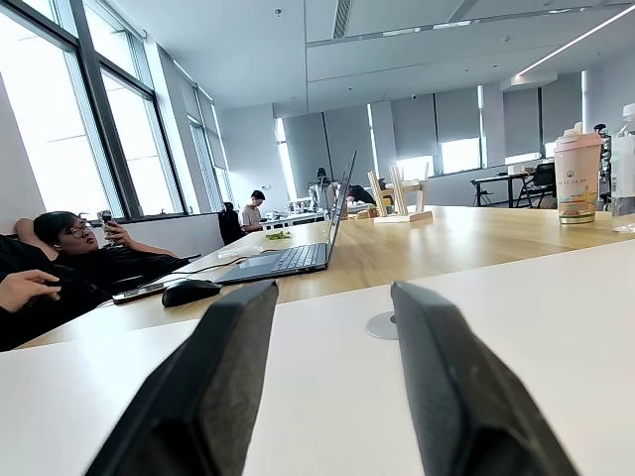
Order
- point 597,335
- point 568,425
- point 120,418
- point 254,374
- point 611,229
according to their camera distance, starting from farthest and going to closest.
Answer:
point 611,229 > point 597,335 > point 568,425 > point 254,374 > point 120,418

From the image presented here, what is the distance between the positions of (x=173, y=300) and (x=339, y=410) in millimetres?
429

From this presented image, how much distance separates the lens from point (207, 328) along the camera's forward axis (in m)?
0.067

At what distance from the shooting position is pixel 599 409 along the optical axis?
15.2 centimetres

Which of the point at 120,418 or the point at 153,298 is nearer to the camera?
the point at 120,418

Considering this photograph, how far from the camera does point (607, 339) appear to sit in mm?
204

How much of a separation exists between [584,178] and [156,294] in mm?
868

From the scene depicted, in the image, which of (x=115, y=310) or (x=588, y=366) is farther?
(x=115, y=310)

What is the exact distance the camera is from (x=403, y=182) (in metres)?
1.094

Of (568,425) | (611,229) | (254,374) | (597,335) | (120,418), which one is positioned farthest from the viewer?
(611,229)

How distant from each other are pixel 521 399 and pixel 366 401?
146 millimetres

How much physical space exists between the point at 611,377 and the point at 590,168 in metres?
0.548

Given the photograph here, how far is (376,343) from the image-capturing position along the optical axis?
24.8 centimetres

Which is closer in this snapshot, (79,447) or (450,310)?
(450,310)

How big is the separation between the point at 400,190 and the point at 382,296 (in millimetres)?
832

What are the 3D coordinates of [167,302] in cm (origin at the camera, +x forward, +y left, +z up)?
(51.5, 27.1, -7.4)

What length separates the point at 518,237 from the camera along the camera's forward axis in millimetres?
594

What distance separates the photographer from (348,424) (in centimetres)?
16.9

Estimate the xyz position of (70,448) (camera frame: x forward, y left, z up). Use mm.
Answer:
(188, 162, -120)

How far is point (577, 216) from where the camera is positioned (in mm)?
578

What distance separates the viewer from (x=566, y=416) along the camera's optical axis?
152mm

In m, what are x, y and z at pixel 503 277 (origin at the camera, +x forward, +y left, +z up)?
(0.344, -0.203, -0.020)

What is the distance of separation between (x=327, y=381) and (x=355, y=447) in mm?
57
